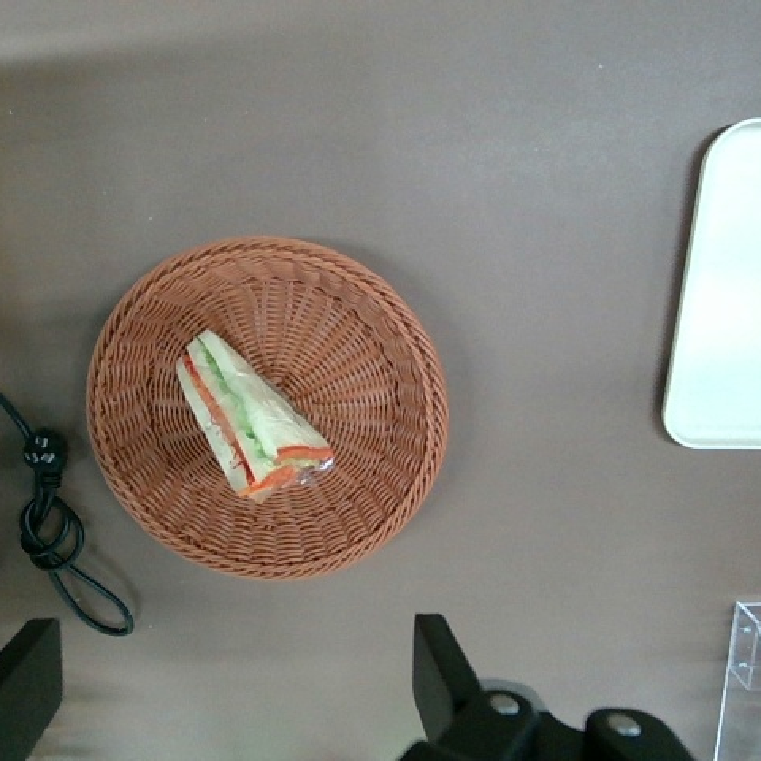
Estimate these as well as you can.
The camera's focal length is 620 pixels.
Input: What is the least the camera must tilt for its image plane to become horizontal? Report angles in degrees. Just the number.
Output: 16
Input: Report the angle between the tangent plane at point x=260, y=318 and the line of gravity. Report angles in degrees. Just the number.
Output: 85
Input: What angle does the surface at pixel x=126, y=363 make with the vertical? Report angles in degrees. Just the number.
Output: 30
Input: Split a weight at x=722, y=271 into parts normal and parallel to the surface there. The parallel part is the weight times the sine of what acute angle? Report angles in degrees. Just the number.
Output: 0
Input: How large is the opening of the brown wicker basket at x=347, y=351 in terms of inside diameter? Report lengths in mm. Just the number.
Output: 273
